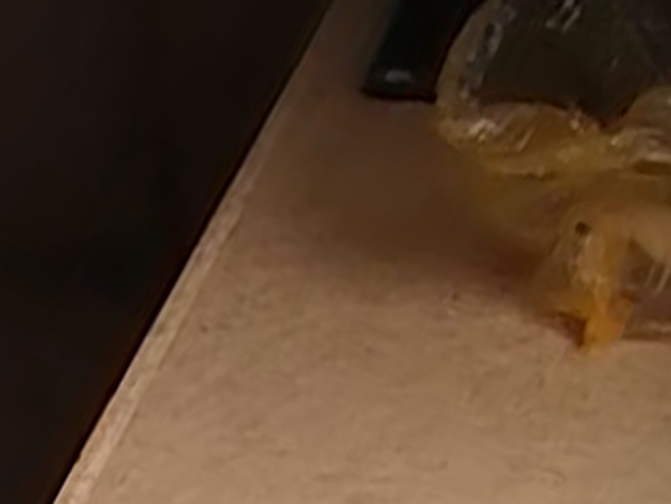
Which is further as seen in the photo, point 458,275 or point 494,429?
point 458,275

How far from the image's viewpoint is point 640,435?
80.6 centimetres

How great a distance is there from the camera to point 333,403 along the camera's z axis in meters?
0.85

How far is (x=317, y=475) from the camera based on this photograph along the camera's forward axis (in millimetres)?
798

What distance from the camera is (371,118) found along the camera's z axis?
1108mm

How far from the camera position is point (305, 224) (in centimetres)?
100.2

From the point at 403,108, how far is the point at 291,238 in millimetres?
164

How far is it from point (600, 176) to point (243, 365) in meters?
0.24

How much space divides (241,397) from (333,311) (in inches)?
3.84

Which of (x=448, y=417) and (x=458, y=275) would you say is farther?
(x=458, y=275)

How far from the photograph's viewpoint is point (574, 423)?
2.694ft

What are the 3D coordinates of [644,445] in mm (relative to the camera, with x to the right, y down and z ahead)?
(167, 105, 797)

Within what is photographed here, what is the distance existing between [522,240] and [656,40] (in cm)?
16.1

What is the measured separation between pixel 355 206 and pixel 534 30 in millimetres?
171

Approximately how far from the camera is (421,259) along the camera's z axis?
3.102ft

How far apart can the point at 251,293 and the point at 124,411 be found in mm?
119

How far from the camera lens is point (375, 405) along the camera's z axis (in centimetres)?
85.0

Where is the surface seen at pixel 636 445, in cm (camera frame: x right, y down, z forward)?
(16.3, 10.5, 79.9)

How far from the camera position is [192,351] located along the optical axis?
0.89 metres

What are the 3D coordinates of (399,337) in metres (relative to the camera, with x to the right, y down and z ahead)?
(0.038, 0.051, 0.897)
